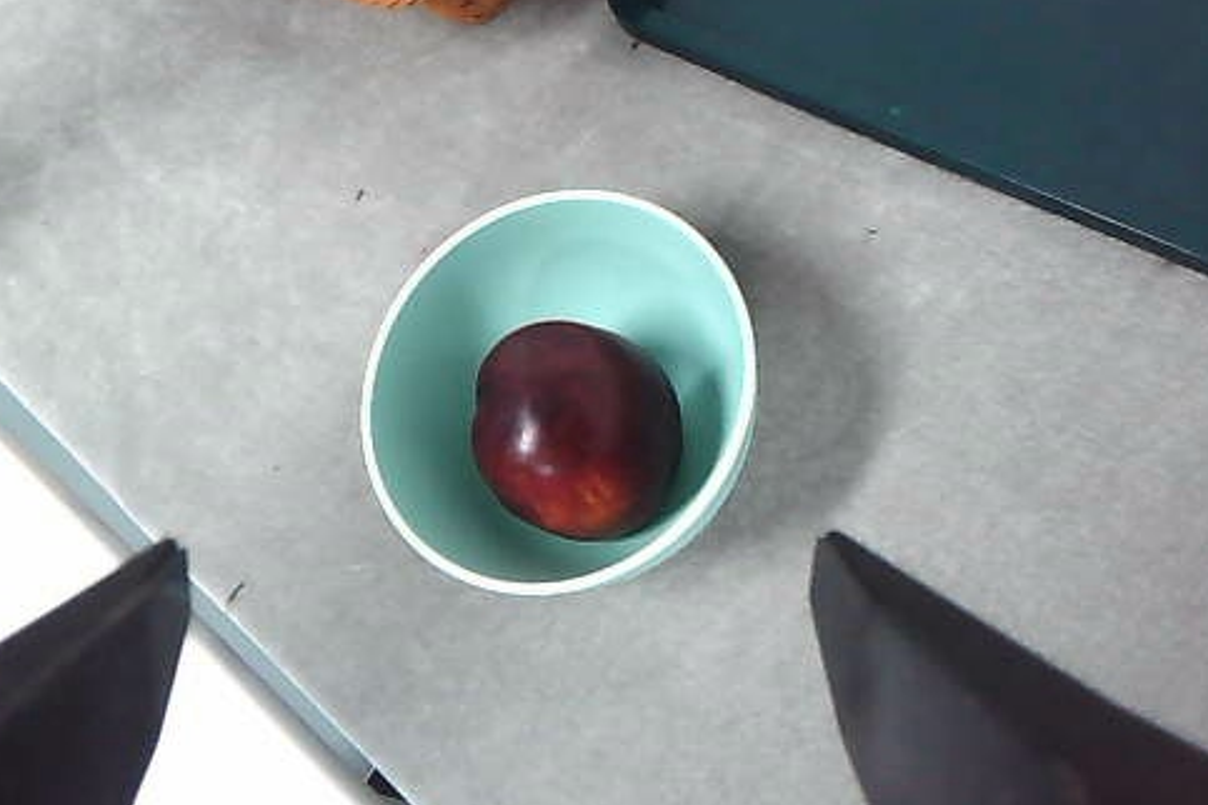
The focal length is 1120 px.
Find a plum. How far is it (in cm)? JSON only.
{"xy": [578, 426], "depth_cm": 30.9}
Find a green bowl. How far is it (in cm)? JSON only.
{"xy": [433, 333], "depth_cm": 36.0}
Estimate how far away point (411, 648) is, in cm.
36.5
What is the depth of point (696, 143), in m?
0.39
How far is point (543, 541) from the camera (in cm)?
34.6
